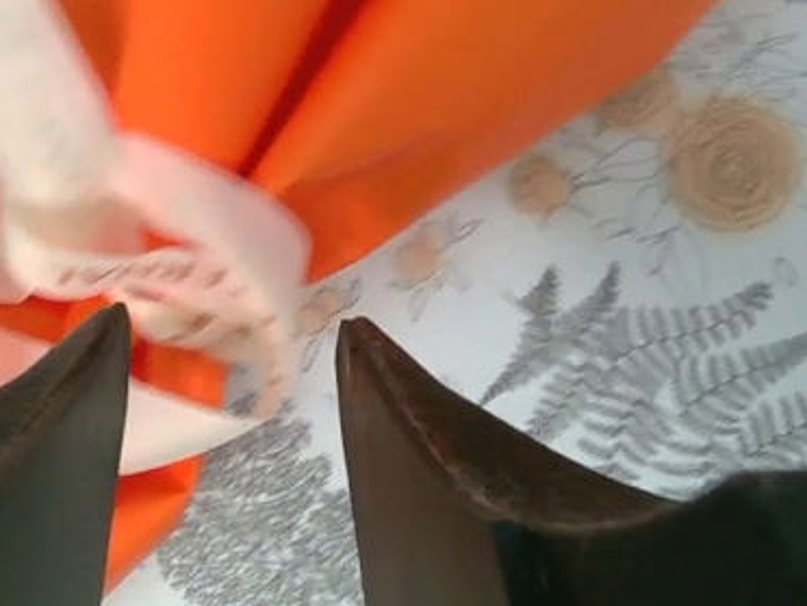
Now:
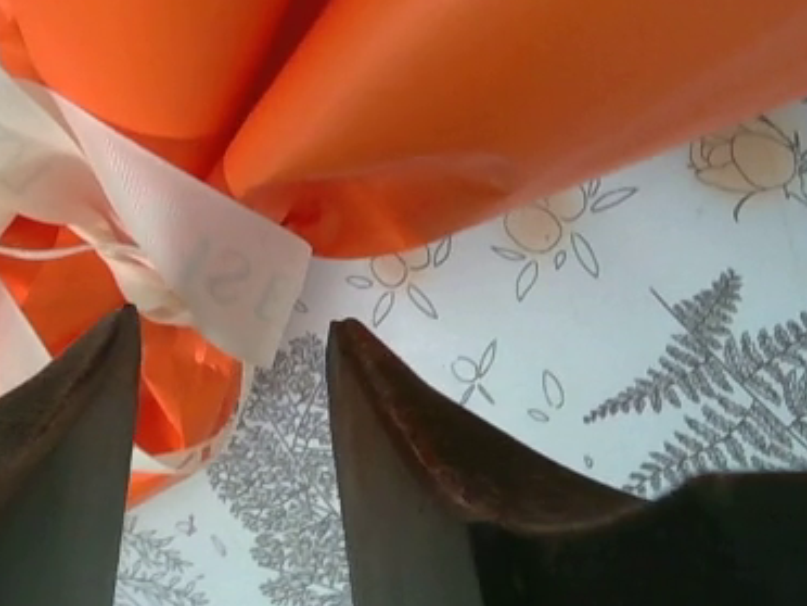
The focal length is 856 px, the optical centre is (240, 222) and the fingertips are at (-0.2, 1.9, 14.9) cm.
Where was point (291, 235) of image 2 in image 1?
[304, 238]
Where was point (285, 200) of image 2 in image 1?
[303, 207]
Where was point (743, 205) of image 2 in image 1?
[546, 220]
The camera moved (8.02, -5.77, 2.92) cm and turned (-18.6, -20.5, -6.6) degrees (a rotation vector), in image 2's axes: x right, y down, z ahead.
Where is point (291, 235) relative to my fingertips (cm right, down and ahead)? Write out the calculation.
Same point in image 1: (304, 238)
Lens distortion: small
With the camera's turn undone = (304, 238) rotated by (18.6, 20.5, 6.6) degrees = (664, -36)
Disparity in x = 664 − 291 = 373 px
Pixels from centre = 664 − 240 = 424 px
Depth = (focal length × move right − pixels from centre × move ahead) ÷ disparity = (856 × 8.02 − 424 × 2.92) ÷ 373 = (6865.12 − 1238.08) ÷ 373 = 5627.04 ÷ 373 = 15.1 cm
Right of the camera = (x − centre x) × depth ÷ focal length = (291 − 240) × 15.1 ÷ 856 = 0.9 cm
Down from the camera = (y − centre y) × depth ÷ focal length = (235 − 222) × 15.1 ÷ 856 = 0.2 cm
From the fingertips = (right, down, depth) − fingertips = (0.9, 0.2, 15.1) − (-0.2, 1.9, 14.9) = (1.1, -1.7, 0.2) cm
Between the fingers? maybe
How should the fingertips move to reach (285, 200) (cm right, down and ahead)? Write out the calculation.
Same point in image 1: (303, 207)
Lens distortion: small
With the camera's turn undone = (303, 207) rotated by (18.6, 20.5, 6.6) degrees = (671, -73)
Disparity in x = 671 − 285 = 386 px
Pixels from centre = 671 − 240 = 431 px
Depth = (focal length × move right − pixels from centre × move ahead) ÷ disparity = (856 × 8.02 − 431 × 2.92) ÷ 386 = (6865.12 − 1258.52) ÷ 386 = 5606.6 ÷ 386 = 14.5 cm
Right of the camera = (x − centre x) × depth ÷ focal length = (285 − 240) × 14.5 ÷ 856 = 0.8 cm
Down from the camera = (y − centre y) × depth ÷ focal length = (200 − 222) × 14.5 ÷ 856 = -0.4 cm
From the fingertips = (right, down, depth) − fingertips = (0.8, -0.4, 14.5) − (-0.2, 1.9, 14.9) = (1.0, -2.3, -0.4) cm
Between the fingers? maybe
